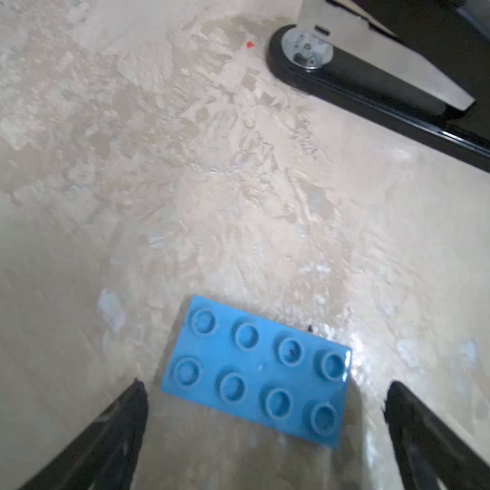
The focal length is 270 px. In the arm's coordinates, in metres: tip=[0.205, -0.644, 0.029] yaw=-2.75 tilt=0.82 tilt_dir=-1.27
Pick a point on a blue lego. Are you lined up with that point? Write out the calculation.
Blue lego: at (258, 373)
Going straight down, the gripper lands at: (263, 393)
Gap right in the picture ≈ -0.001 m
Gap up in the picture ≈ 0.007 m
Picture right, in the arm's axes = (cos(yaw), sin(yaw)) = (cos(-2.75), sin(-2.75)) = (-0.924, -0.382)
Picture up, in the arm's axes = (-sin(yaw), cos(yaw)) = (0.382, -0.924)
Move = gap right × picture right + gap up × picture up = -0.001 × (-0.924, -0.382) + 0.007 × (0.382, -0.924) = (0.004, -0.006) m
Target = tip + move = (0.205, -0.644) + (0.004, -0.006) = (0.209, -0.650) m
Distance to move = √(0.004² + (-0.006)²) = 0.007 m
Lined up (within 0.02 m)? 0.007 < 0.02, so yes
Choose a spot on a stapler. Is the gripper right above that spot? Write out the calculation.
Stapler: at (419, 72)
Going straight down, the gripper lands at: (263, 393)
Gap right in the picture ≈ 0.074 m
Gap up in the picture ≈ 0.129 m
Picture right, in the arm's axes = (cos(yaw), sin(yaw)) = (cos(-2.75), sin(-2.75)) = (-0.924, -0.382)
Picture up, in the arm's axes = (-sin(yaw), cos(yaw)) = (0.382, -0.924)
Move = gap right × picture right + gap up × picture up = 0.074 × (-0.924, -0.382) + 0.129 × (0.382, -0.924) = (-0.019, -0.147) m
Target = tip + move = (0.205, -0.644) + (-0.019, -0.147) = (0.186, -0.791) m
Distance to move = √((-0.019)² + (-0.147)²) = 0.148 m
Lined up (within 0.02 m)? 0.148 ≥ 0.02, so no
